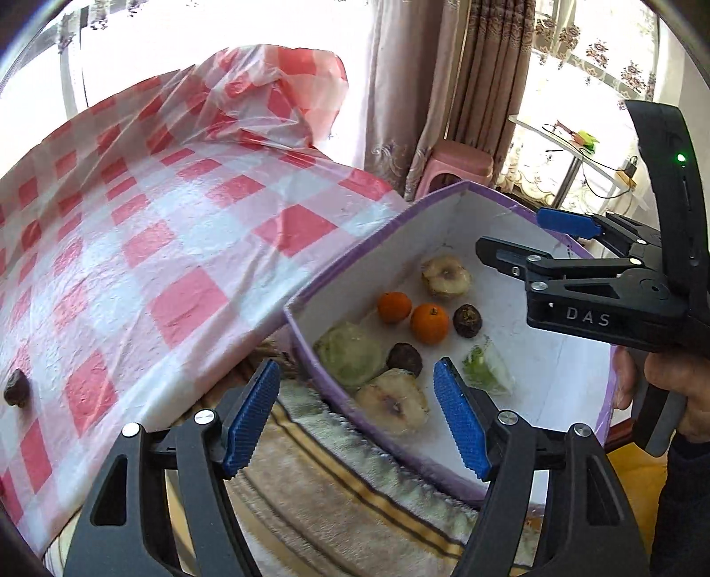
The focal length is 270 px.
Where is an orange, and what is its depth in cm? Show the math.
Location: (393, 305)
Edge pixels: (377, 307), (411, 307)
Size in pixels = 411 - 377 = 34 px
Actual size ≈ 3.7 cm
Distance = focal length × actual size / size in pixels = 270 × 3.7 / 34 = 29.4 cm
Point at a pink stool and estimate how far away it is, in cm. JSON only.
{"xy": [457, 159], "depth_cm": 97.3}
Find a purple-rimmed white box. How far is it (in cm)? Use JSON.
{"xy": [563, 377], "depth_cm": 27.0}
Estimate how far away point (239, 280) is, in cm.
19.2
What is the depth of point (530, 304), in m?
0.100
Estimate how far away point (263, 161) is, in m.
0.321
